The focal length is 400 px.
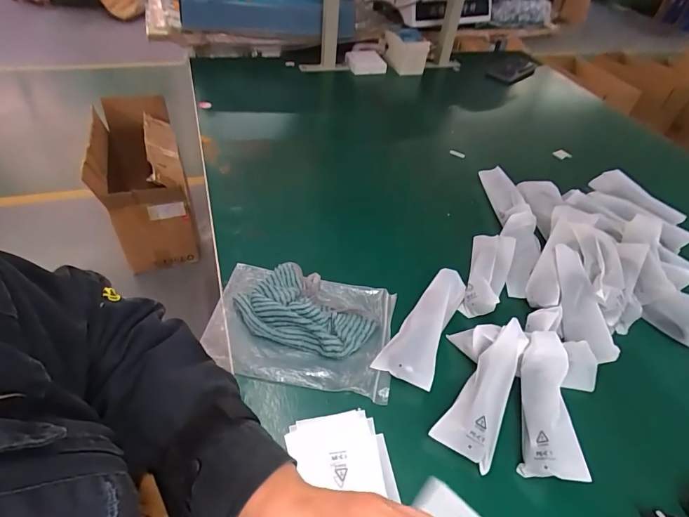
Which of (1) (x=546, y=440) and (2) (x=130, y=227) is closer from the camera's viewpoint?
(1) (x=546, y=440)

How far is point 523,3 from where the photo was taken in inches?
44.44

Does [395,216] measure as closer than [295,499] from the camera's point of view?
No

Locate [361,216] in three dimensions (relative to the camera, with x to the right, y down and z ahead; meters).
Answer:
(0.043, -0.104, 0.992)

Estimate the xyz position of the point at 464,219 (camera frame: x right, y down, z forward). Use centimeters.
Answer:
(30.9, -10.0, 102.1)

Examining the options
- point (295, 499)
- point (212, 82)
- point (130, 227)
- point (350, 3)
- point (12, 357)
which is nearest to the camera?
point (12, 357)

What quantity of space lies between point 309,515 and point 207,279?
5.892 feet

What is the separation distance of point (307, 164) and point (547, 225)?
1.586ft

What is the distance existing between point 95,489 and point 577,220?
0.62 metres

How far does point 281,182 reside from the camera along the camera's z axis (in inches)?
34.84

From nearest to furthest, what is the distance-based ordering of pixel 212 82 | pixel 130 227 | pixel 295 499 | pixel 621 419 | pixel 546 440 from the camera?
pixel 295 499, pixel 546 440, pixel 621 419, pixel 212 82, pixel 130 227

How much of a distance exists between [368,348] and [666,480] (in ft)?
1.02

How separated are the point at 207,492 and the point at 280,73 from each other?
1.00 metres

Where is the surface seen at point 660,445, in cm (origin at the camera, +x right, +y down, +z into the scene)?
(32.1, 19.0, 40.4)

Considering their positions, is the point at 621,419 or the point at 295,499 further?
the point at 621,419

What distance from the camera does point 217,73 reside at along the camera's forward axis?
1056 mm

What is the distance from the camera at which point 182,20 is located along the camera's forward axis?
1.00 metres

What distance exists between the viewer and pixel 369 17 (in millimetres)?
1156

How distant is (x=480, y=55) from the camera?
1.16 metres

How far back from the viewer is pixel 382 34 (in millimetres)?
1030

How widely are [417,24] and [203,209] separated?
4.248ft

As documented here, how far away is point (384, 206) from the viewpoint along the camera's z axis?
0.98m

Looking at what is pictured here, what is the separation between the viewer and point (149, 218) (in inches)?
52.29
